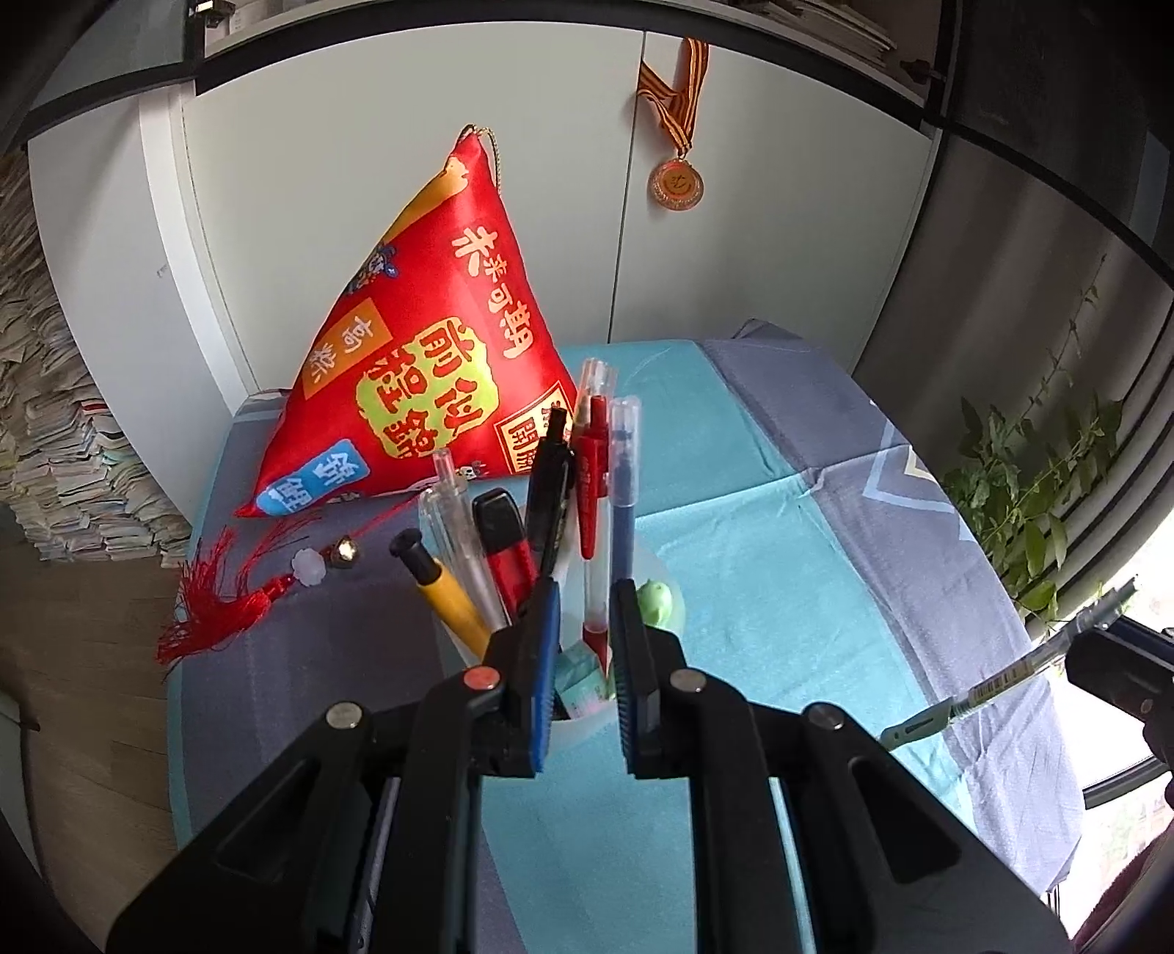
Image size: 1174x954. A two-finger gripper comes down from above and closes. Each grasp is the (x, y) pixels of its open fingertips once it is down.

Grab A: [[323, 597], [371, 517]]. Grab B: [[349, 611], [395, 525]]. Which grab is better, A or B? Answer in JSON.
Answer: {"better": "A", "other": "misses"}

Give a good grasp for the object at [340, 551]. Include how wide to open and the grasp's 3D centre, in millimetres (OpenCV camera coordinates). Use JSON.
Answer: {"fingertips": [[342, 532], [350, 582]], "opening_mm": 35, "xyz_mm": [-138, 44, 226]}

